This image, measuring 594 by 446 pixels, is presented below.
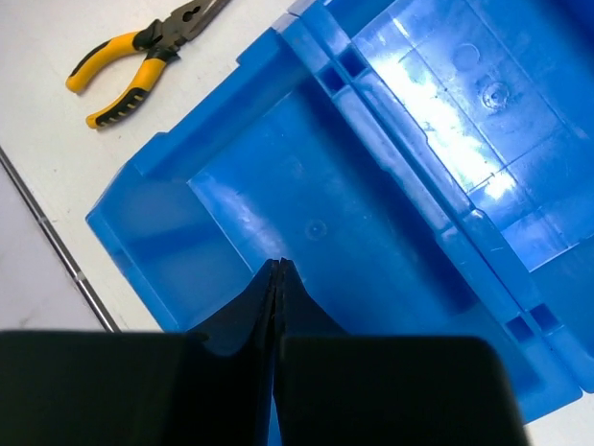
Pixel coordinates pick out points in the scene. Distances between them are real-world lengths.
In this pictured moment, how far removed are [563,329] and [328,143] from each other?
0.18m

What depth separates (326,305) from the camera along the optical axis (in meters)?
0.29

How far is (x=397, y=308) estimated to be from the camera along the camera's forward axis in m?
0.28

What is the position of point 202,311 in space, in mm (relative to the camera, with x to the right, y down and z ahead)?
(-55, 52, 220)

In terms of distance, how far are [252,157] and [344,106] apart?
13.7cm

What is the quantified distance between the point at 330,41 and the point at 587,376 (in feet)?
0.58

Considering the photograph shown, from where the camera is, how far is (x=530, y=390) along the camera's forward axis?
0.16 meters

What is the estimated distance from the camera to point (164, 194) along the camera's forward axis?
10.44 inches

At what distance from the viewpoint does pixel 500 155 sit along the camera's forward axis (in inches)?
9.82

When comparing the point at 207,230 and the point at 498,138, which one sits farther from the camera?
the point at 207,230

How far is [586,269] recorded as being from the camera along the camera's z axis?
215mm

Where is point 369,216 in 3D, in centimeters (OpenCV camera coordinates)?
(5.3, -0.5, 27.4)

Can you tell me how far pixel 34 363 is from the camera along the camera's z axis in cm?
3.2

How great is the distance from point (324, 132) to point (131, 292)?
219mm

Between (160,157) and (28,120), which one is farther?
(28,120)

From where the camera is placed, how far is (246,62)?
23.2 cm

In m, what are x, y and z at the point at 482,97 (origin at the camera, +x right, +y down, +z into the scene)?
(0.123, -0.083, 0.249)

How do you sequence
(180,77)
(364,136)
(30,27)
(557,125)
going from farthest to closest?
(30,27) > (180,77) > (557,125) > (364,136)

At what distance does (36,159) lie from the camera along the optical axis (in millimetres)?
343

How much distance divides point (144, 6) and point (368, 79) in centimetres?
23.7

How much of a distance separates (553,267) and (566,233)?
0.03m

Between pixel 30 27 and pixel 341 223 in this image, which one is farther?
pixel 30 27

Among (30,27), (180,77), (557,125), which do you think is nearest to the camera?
(557,125)
